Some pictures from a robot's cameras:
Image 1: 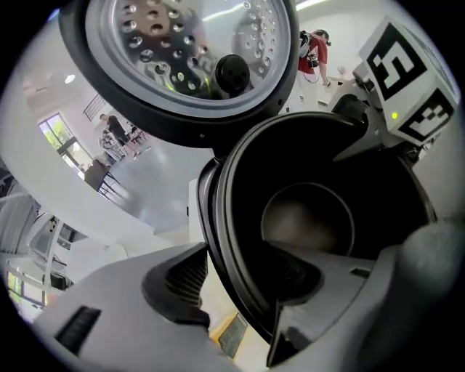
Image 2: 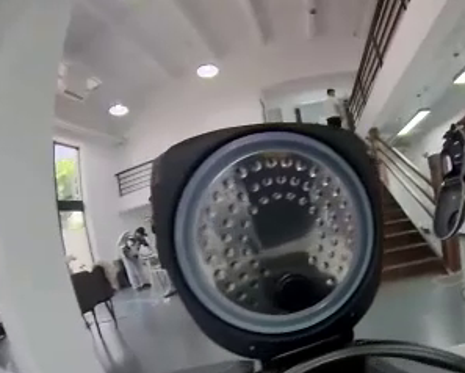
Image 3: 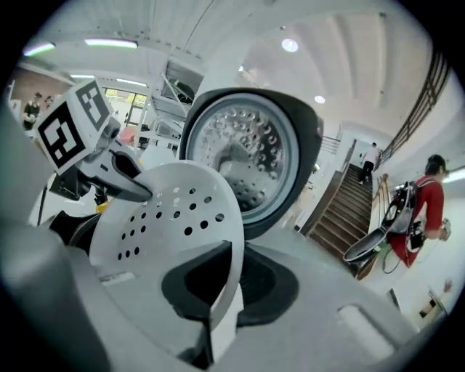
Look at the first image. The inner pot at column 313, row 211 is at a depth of 17 centimeters.
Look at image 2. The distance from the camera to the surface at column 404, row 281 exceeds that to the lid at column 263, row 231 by 151 centimeters.
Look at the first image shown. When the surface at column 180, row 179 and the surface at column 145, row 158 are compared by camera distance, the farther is the surface at column 145, row 158.
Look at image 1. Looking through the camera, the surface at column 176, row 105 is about 8 centimeters away.
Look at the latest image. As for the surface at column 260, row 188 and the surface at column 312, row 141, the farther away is the surface at column 260, row 188.
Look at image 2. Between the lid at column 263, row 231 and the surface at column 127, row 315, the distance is 378 centimeters.
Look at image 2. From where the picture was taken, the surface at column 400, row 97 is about 279 centimeters away.
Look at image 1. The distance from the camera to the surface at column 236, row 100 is 11 centimeters.
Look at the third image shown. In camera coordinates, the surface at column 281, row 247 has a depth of 134 centimeters.
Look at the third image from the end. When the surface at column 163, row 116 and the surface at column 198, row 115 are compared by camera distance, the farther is the surface at column 198, row 115.
